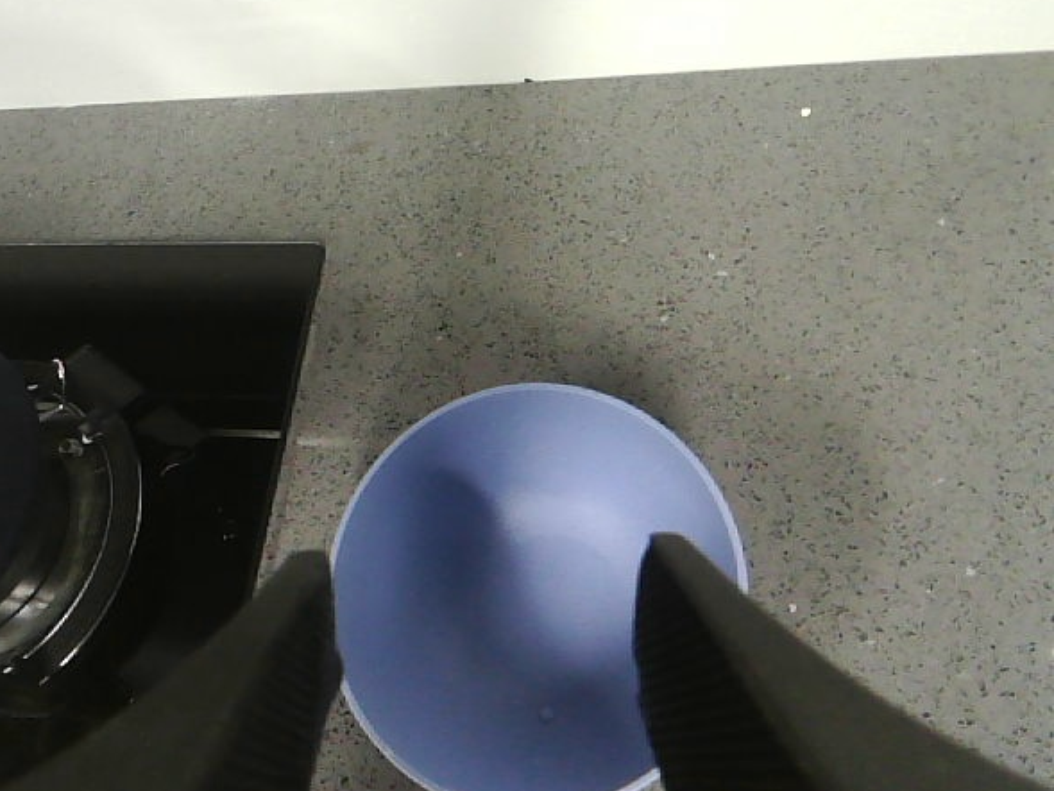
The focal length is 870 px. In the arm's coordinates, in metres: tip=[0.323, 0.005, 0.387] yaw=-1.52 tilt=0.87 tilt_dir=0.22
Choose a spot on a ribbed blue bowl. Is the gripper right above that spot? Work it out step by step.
Ribbed blue bowl: at (541, 595)
Spot straight below the gripper: (620, 746)
Offset right in the image ≈ -0.030 m
Offset up in the image ≈ 0.062 m
Image right, in the arm's axes = (cos(yaw), sin(yaw)) = (cos(-1.52), sin(-1.52)) = (0.051, -0.999)
Image up, in the arm's axes = (-sin(yaw), cos(yaw)) = (0.999, 0.051)
Move = offset right · image right + offset up · image up = -0.030 · (0.051, -0.999) + 0.062 · (0.999, 0.051) = (0.060, 0.033) m
Goal = tip + move = (0.323, 0.005) + (0.060, 0.033) = (0.383, 0.038) m
Distance to move = √(0.060² + 0.033²) = 0.068 m
Lined up (within 0.02 m)? 0.068 ≥ 0.02, so no
